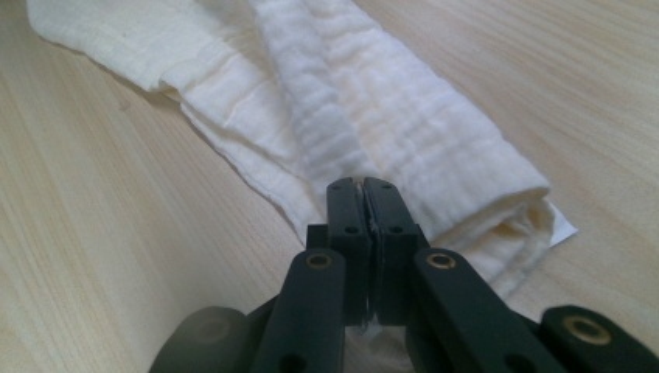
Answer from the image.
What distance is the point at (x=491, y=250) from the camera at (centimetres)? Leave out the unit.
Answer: 9.0
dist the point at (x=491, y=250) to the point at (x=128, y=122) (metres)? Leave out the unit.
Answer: 0.156
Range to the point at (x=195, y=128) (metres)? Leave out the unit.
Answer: 0.138
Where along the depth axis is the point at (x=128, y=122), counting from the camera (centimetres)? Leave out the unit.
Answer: 15.3
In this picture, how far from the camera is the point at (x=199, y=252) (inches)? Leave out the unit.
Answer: 4.7
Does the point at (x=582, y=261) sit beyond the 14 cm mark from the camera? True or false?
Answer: false
